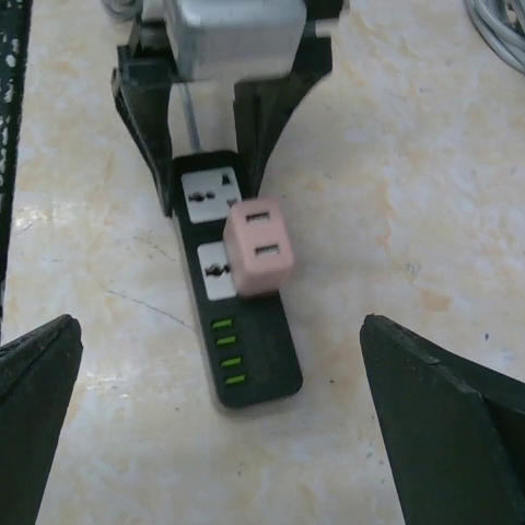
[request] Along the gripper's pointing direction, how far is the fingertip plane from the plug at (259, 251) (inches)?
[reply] approx. 3.0in
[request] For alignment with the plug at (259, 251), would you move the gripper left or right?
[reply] right
